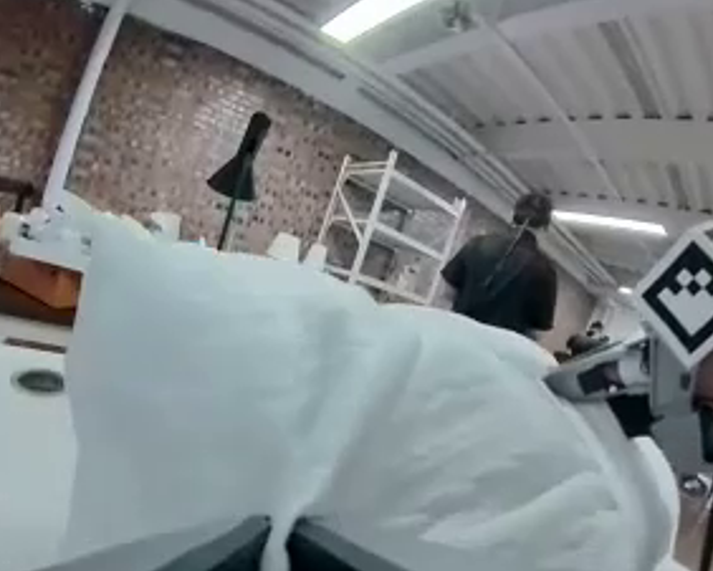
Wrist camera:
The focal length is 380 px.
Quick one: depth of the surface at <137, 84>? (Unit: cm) 230.8 cm
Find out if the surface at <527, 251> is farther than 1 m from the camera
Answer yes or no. Yes
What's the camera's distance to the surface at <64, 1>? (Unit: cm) 188.1 cm
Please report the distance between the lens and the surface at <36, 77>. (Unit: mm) 1883 mm
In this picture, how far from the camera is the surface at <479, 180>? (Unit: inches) 175.2 in
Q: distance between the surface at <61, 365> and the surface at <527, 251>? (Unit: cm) 169.4 cm
